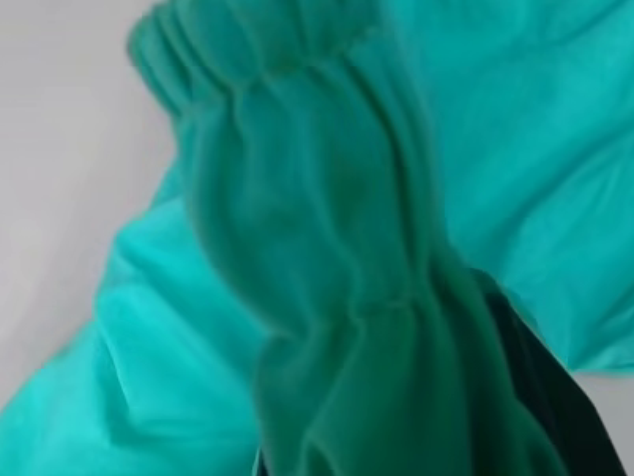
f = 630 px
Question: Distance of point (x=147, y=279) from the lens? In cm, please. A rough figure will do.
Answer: 16 cm

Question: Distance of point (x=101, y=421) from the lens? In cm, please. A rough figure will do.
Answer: 16 cm

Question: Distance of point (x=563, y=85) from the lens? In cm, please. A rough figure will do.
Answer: 18 cm

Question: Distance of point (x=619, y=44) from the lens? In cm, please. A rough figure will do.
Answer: 18 cm

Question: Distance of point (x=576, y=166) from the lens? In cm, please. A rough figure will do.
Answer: 18 cm

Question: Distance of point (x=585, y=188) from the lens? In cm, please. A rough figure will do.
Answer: 18 cm

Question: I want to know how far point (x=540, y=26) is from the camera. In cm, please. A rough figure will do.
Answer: 19 cm

